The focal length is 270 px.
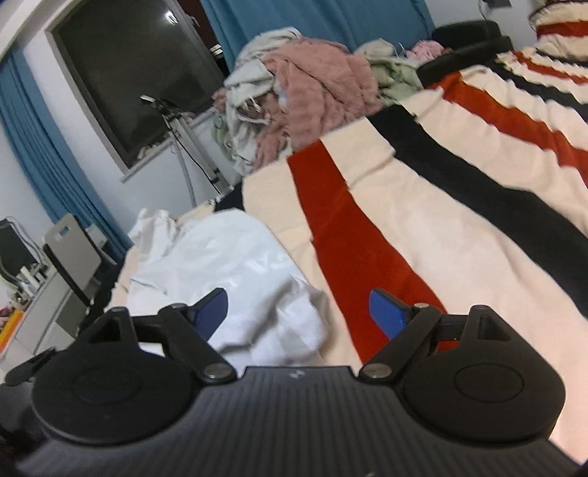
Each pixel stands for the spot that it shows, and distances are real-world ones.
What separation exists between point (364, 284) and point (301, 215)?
192 millimetres

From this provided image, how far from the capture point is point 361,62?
1024 millimetres

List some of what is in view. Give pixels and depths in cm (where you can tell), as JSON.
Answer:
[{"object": "chair", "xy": [74, 253], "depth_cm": 105.1}, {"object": "dark window", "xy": [136, 77]}, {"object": "dresser", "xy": [26, 316]}, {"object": "blanket", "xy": [434, 235], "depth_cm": 28.8}]

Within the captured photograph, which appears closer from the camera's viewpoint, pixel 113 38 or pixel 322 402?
pixel 322 402

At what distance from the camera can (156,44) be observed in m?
1.320

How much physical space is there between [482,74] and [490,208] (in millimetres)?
489

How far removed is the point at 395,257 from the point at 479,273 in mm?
98

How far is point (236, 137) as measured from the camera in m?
1.203

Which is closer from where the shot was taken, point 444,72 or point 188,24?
point 444,72

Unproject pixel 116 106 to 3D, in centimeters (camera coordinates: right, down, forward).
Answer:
(-125.0, -83.1, 143.4)

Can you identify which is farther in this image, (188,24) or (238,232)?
(188,24)

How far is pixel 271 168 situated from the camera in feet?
2.019

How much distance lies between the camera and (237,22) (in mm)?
1227

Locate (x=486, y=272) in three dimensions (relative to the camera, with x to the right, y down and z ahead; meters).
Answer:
(0.178, 0.042, 0.211)

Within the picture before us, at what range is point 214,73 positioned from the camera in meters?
1.507

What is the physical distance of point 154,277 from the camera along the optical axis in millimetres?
421

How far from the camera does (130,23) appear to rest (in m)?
1.179

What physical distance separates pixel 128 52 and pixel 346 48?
4.667ft
